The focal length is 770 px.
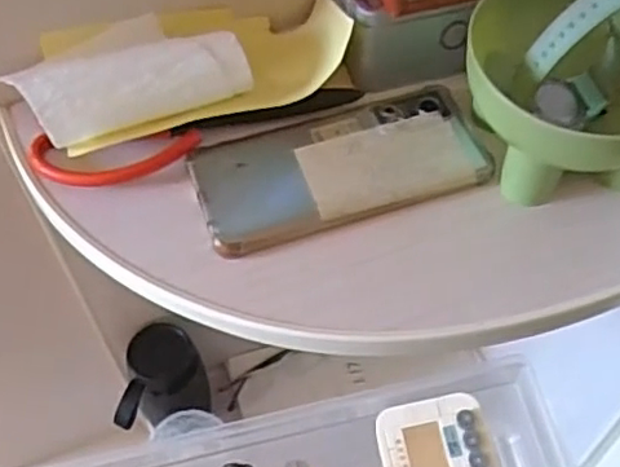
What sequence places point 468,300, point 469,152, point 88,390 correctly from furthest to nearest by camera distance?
point 88,390 → point 469,152 → point 468,300

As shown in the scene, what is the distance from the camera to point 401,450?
0.29 meters

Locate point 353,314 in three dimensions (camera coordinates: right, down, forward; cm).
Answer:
(2.3, 4.3, 39.9)

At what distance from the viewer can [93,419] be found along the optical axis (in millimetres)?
692

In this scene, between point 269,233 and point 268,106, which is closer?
point 269,233

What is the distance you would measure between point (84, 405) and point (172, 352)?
0.09 metres

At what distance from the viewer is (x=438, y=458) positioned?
0.954 ft

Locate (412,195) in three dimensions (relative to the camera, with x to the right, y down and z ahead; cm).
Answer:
(5.8, -2.1, 43.2)

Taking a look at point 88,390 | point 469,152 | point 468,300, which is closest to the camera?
point 468,300

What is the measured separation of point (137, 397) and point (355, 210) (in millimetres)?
373

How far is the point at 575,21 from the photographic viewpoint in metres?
0.38

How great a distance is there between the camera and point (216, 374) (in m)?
0.84

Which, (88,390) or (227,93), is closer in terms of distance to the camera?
(227,93)

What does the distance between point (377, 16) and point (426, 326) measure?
0.18 m

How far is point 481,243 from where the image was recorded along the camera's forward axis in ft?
1.39

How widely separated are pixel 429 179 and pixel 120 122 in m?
0.18

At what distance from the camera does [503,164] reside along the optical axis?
1.444ft

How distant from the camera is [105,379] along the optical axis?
0.70 m

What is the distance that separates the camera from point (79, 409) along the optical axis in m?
0.69

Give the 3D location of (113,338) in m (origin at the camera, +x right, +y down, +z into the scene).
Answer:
(-0.193, 0.103, 0.751)

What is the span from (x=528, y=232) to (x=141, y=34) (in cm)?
26.3

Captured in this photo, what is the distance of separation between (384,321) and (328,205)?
74 mm

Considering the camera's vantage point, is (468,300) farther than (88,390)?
No
